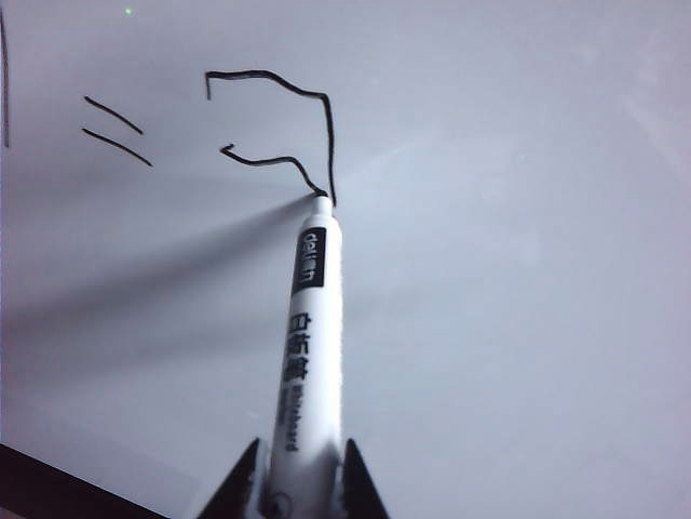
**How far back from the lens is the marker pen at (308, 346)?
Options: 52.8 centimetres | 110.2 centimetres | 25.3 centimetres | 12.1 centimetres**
12.1 centimetres

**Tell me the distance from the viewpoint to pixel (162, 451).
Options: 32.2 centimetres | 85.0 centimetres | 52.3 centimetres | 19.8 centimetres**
32.2 centimetres

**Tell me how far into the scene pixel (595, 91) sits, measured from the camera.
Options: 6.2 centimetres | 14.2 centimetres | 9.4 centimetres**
14.2 centimetres

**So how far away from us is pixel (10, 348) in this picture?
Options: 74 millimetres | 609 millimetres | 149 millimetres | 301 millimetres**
301 millimetres

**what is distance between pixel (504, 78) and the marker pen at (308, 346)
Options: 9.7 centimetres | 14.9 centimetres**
9.7 centimetres

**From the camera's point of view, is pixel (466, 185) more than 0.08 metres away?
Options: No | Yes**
Yes

